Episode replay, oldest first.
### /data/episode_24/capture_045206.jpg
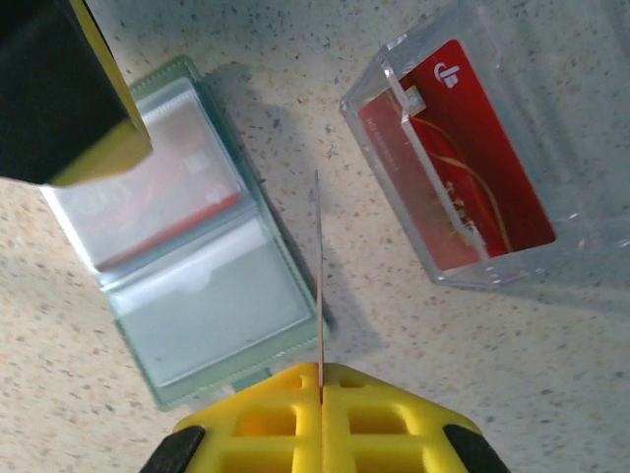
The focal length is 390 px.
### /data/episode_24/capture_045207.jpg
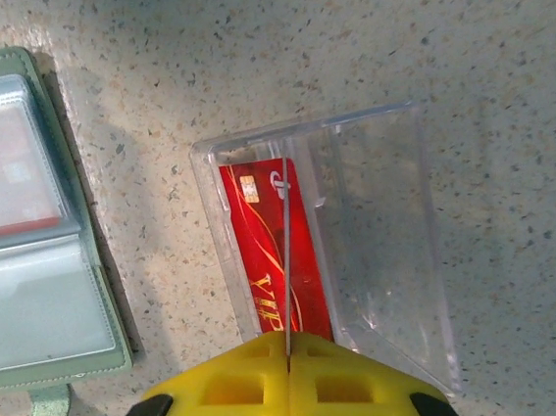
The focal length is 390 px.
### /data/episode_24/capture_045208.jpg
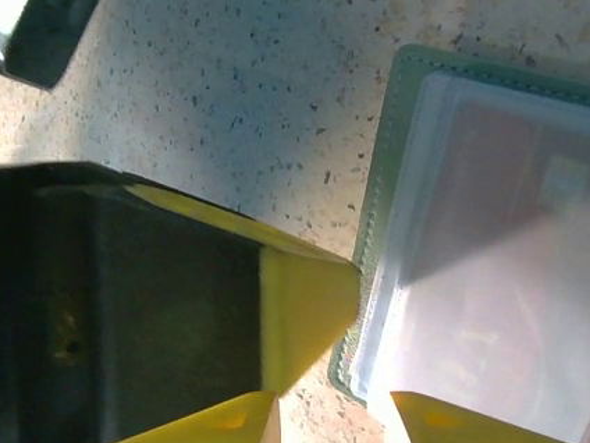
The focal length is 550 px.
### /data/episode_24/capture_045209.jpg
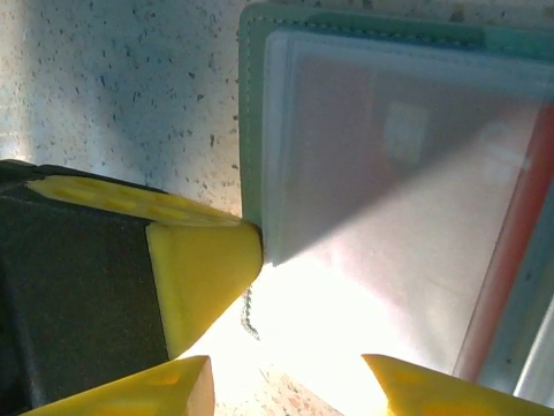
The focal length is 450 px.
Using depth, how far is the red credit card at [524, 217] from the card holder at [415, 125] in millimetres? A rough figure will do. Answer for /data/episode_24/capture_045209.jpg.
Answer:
25
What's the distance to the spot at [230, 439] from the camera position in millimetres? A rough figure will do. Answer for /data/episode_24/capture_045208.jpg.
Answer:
73
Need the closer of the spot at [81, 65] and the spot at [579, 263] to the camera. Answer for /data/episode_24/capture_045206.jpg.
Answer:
spot at [81, 65]
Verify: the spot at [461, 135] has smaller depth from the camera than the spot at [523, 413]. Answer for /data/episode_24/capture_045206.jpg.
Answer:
Yes.
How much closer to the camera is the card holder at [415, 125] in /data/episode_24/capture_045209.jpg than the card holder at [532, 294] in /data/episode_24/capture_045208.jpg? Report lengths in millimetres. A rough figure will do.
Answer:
31
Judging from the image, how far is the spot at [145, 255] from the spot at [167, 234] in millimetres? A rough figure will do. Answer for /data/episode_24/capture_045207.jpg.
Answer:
16
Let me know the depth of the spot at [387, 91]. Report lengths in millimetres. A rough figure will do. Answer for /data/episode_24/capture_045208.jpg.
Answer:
148
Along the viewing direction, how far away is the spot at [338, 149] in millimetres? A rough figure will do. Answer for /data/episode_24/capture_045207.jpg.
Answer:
174
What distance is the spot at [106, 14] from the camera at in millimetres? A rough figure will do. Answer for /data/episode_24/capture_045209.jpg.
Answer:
172
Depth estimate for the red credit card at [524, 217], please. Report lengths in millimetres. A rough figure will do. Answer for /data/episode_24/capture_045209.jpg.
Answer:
76
